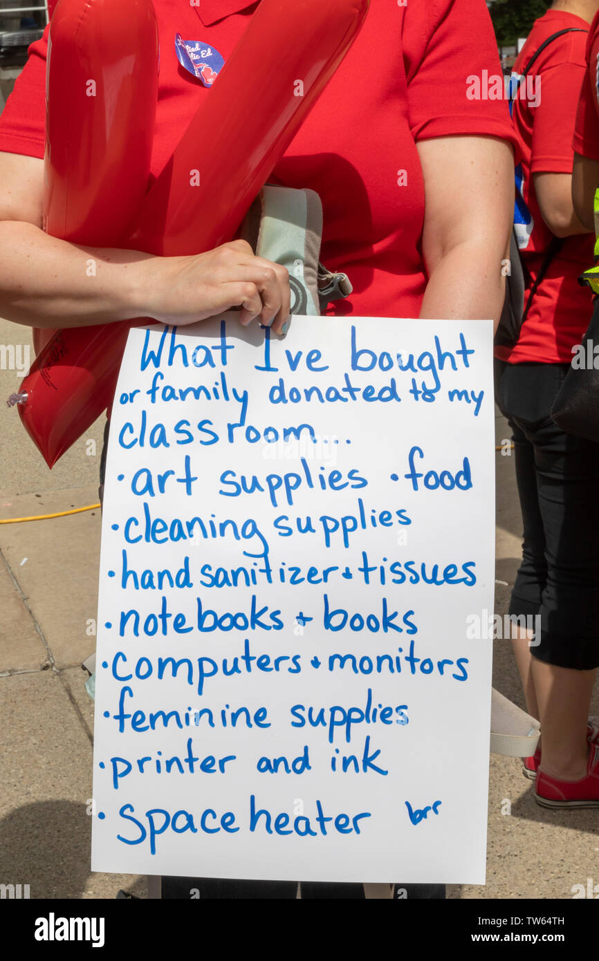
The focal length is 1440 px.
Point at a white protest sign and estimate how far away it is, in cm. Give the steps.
Pixel: (295, 601)
Opposite edges: (280, 879), (315, 317)
Span in the image = sqrt((315 - 280)^2 + (879 - 317)^2) = 563 px
Physical span ≈ 70.0 cm
Distance from the camera = focal length * physical span / span in the image = 1440 * 70.0 / 563 = 179.0 cm
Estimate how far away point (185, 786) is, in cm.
179.8
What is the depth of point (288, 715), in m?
1.794
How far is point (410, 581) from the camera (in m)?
1.785
